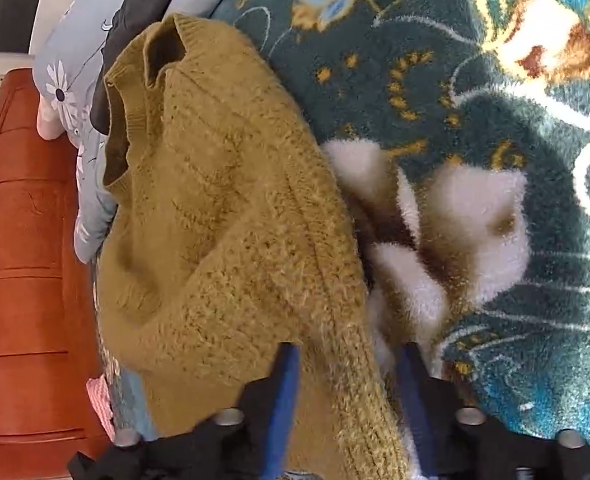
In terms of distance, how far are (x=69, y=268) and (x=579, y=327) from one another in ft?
4.42

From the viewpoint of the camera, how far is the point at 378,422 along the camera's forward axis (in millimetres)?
109

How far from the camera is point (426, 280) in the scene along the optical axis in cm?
11.5

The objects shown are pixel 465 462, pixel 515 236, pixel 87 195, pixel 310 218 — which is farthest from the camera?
pixel 87 195

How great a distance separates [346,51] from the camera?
15.5cm

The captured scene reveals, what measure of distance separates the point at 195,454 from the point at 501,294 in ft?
0.32

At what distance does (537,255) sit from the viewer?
0.273 ft

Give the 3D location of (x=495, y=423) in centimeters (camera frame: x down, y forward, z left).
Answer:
(4.4, 6.3, -4.7)

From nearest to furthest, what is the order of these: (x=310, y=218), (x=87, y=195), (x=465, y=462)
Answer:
(x=465, y=462), (x=310, y=218), (x=87, y=195)

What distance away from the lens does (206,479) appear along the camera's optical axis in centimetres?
5.8

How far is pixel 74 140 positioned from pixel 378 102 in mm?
1229

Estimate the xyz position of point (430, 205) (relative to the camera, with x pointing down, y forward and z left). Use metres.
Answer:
(-0.013, 0.115, -0.048)

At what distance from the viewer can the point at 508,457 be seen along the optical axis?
0.168 feet

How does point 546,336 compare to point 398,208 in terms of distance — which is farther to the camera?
point 398,208

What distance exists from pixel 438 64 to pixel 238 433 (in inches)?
5.52

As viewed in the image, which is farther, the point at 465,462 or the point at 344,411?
the point at 344,411

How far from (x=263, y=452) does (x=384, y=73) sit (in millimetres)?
147

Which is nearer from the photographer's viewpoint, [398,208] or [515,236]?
[515,236]

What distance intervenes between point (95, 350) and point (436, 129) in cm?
124.3

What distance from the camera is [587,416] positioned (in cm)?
6.3

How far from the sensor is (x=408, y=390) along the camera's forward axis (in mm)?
90

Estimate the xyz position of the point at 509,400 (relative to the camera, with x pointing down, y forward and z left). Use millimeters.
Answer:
(51, 86, -67)

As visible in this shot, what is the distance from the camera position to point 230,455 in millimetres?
71
